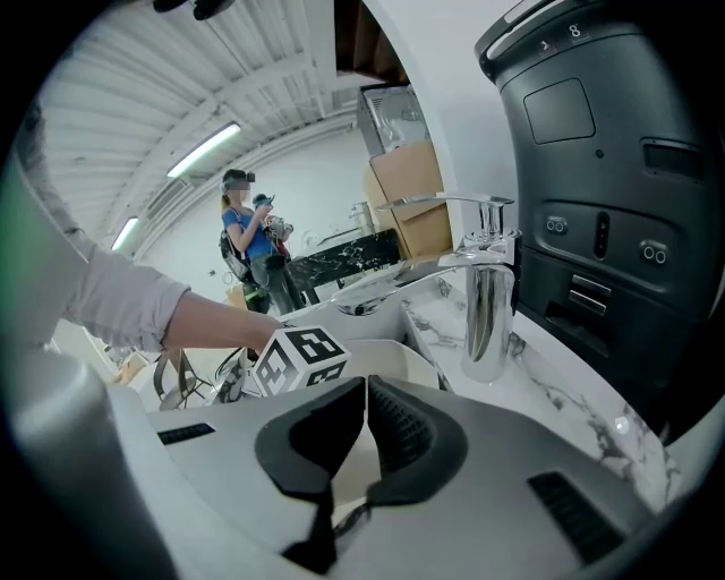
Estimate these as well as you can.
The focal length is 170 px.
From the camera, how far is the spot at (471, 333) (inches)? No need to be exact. It's roughly 6 in from the lens.
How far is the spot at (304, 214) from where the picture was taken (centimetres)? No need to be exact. 288 cm or so.
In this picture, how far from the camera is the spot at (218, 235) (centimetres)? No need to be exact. 281 cm or so.
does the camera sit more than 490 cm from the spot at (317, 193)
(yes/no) No
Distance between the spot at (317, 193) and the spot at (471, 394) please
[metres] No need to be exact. About 3.40 m.
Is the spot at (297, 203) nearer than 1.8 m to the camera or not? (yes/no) No
